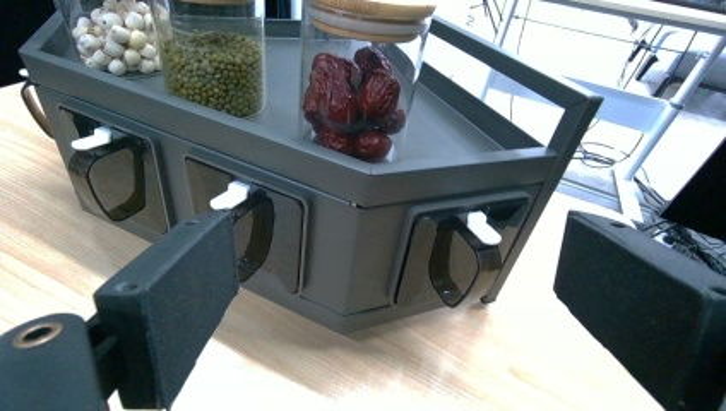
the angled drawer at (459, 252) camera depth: 21.8 centimeters
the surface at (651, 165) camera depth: 199.0 centimeters
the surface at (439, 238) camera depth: 21.6 centimeters
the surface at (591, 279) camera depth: 8.5 centimeters
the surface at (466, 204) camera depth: 21.1 centimeters
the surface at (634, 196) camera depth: 159.9 centimeters
